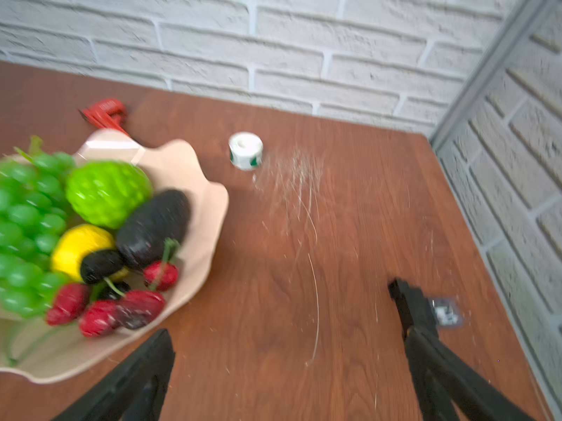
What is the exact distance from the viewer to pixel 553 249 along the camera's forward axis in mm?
283

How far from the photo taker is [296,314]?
27.1 centimetres

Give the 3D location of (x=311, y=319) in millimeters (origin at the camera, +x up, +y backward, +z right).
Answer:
(-116, -270, 35)

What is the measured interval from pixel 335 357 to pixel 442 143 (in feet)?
1.569

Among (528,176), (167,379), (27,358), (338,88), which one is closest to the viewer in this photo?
(167,379)

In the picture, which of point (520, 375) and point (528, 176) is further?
point (528, 176)

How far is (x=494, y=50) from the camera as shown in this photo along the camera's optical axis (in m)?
0.392

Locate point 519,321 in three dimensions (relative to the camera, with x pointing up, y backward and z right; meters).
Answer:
(-0.141, -0.311, 0.325)

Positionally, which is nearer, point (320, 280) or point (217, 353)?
point (217, 353)

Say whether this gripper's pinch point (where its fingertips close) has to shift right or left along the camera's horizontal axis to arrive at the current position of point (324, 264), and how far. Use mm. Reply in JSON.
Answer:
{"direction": "right", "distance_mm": 54}

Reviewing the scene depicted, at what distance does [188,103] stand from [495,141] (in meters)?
0.571

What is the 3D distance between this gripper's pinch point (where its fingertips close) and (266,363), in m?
0.175

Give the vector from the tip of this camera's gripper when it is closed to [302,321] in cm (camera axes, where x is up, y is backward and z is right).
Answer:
(-6.9, -17.2, 2.2)

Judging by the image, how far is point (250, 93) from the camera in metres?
0.510

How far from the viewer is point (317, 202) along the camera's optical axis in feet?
1.216

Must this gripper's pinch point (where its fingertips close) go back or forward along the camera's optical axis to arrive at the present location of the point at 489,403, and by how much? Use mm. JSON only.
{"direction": "back", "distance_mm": 38}

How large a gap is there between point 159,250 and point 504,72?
0.571 metres

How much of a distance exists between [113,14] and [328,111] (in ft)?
1.444

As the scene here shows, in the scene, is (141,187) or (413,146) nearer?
(141,187)

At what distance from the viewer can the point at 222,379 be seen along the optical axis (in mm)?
230

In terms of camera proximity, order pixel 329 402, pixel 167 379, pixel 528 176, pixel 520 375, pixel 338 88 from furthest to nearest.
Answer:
pixel 338 88, pixel 528 176, pixel 520 375, pixel 329 402, pixel 167 379

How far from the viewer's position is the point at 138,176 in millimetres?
273

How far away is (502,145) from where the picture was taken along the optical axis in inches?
14.45

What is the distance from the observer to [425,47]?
41.8cm

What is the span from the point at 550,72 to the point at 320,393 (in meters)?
0.488

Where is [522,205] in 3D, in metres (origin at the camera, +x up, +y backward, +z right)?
(0.007, -0.325, 0.348)

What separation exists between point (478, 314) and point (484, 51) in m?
0.433
